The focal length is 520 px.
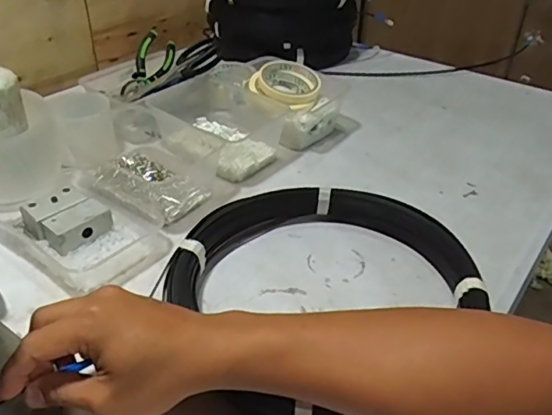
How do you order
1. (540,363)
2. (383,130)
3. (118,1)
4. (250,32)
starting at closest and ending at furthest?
(540,363), (383,130), (250,32), (118,1)

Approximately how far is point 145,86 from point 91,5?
12.98 inches

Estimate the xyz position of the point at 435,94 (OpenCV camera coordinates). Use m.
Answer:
(0.276, -0.195, 0.891)

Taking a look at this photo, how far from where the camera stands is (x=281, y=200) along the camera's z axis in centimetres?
57.8

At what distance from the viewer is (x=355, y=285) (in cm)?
50.7

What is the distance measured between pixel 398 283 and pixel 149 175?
12.80 inches

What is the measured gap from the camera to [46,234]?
0.537 metres

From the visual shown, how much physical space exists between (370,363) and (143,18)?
38.02 inches

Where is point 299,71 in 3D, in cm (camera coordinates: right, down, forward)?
(3.4, -20.2, 76.5)

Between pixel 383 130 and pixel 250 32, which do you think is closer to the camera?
pixel 383 130

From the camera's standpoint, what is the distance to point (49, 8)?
91.5 centimetres

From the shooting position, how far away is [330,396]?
33.1cm

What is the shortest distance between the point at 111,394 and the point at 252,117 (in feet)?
1.651

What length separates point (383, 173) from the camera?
67.8 cm

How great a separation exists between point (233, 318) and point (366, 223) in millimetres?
255

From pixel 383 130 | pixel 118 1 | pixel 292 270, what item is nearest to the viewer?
pixel 292 270

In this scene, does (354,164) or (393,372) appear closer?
(393,372)

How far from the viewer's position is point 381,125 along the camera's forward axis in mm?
795

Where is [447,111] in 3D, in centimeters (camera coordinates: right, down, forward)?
(28.0, -15.7, 83.9)

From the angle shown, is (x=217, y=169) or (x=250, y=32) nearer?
(x=217, y=169)

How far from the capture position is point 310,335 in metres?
0.336

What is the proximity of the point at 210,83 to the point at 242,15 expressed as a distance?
21.9cm

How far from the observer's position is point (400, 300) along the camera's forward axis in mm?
492
